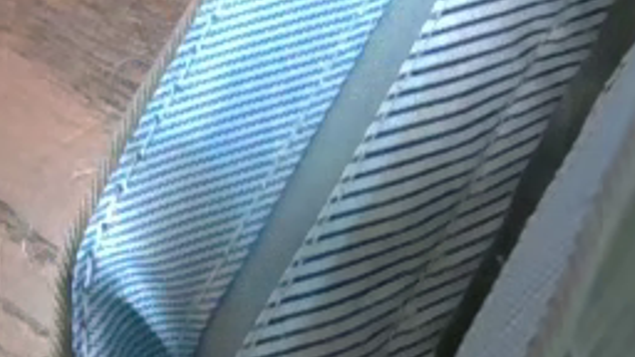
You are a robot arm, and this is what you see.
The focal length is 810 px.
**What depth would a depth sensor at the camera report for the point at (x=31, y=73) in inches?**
5.7 inches.

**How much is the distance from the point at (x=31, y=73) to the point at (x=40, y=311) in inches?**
1.8 inches.

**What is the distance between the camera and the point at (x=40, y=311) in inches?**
6.0 inches.

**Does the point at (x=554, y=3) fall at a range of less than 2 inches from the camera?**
No.

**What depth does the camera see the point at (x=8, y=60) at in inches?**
5.7 inches.

